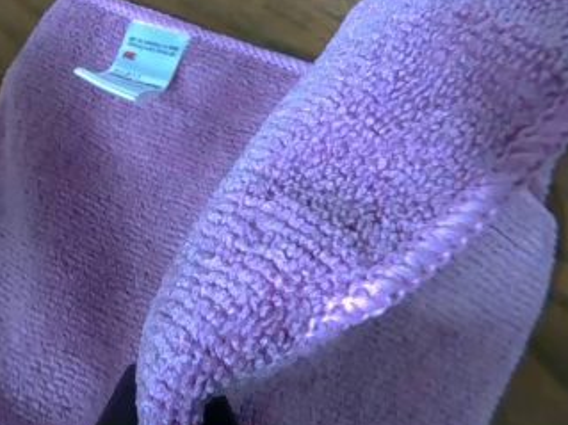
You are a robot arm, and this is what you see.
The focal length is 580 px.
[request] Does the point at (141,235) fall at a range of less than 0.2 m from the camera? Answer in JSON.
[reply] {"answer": true}
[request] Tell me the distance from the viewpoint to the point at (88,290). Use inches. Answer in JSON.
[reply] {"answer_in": 6.1}
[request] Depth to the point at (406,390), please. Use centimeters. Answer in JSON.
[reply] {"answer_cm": 14.9}
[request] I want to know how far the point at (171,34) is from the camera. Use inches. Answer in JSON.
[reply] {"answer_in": 7.0}
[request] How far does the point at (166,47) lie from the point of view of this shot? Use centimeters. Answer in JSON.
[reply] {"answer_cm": 17.5}
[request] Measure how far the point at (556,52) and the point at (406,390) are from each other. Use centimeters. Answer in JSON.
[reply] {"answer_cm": 8.2}
